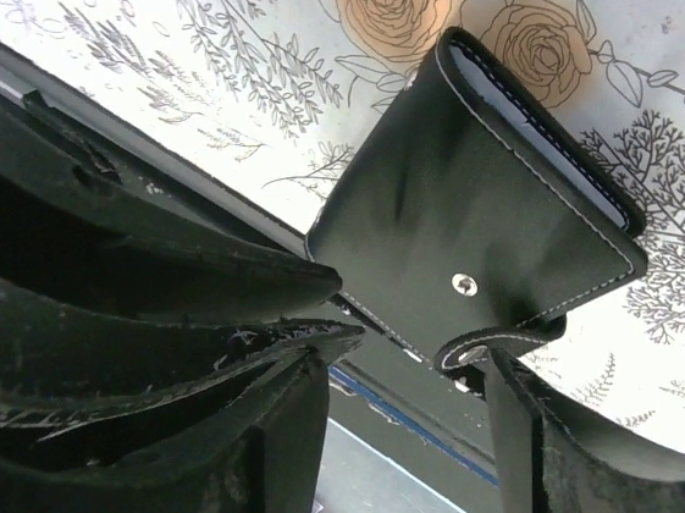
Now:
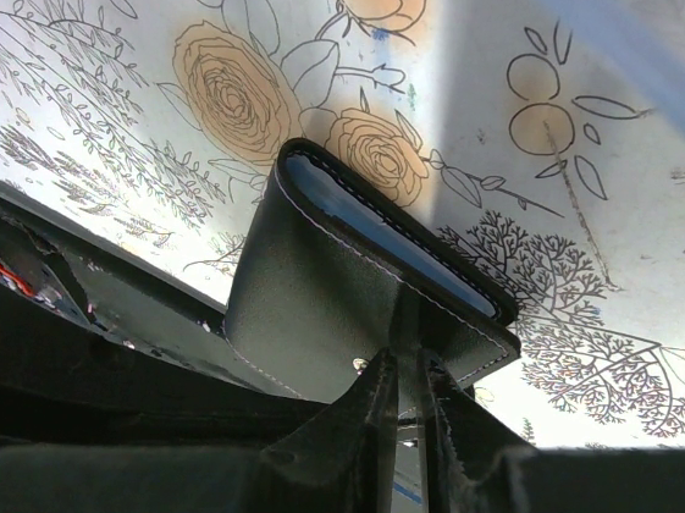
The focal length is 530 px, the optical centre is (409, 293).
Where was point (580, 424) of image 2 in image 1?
[674, 358]
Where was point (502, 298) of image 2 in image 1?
[634, 210]
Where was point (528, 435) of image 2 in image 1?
[607, 374]
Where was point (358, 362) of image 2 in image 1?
[459, 278]
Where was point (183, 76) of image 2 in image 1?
out of view
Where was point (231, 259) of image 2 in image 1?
[324, 174]
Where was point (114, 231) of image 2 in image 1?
[191, 145]
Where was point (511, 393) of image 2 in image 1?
[606, 324]
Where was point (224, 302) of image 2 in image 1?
[298, 224]
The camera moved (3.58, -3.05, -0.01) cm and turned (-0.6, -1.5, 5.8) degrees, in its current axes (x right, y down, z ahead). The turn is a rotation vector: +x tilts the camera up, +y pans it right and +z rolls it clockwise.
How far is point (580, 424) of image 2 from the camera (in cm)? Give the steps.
In image 1: (674, 358)
Lens distortion: small
Without the rotation = (674, 358) rotated by (0.6, 1.5, -5.8) degrees = (696, 325)
Shift in x = 696 − 580 = 116 px
Pixels from centre = 696 − 409 = 287 px
Depth = (focal length × move right − pixels from centre × move ahead) ÷ shift = (530 × 3.58 − 287 × (-0.01)) ÷ 116 = (1897.4 − (-2.87)) ÷ 116 = 1900.27 ÷ 116 = 16.4 cm
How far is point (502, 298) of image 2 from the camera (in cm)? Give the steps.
In image 1: (634, 210)
Lens distortion: small
Without the rotation = (634, 210) rotated by (0.6, 1.5, -5.8) degrees = (641, 180)
Shift in x = 641 − 502 = 139 px
Pixels from centre = 641 − 409 = 232 px
Depth = (focal length × move right − pixels from centre × move ahead) ÷ shift = (530 × 3.58 − 232 × (-0.01)) ÷ 139 = (1897.4 − (-2.32)) ÷ 139 = 1899.72 ÷ 139 = 13.7 cm
